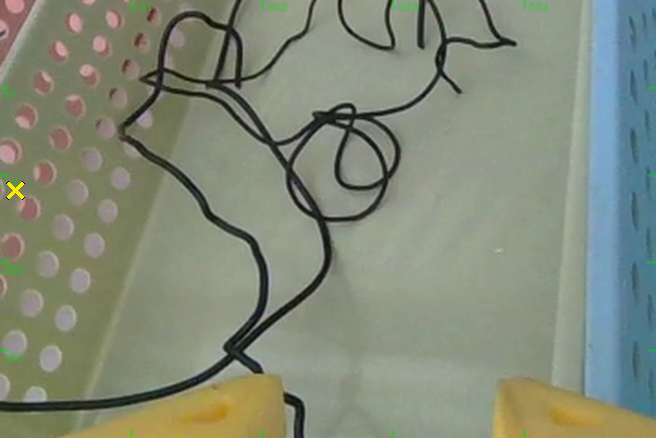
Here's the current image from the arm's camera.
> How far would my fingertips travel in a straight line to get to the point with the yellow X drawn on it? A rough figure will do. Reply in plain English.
About 21 cm straight-line.
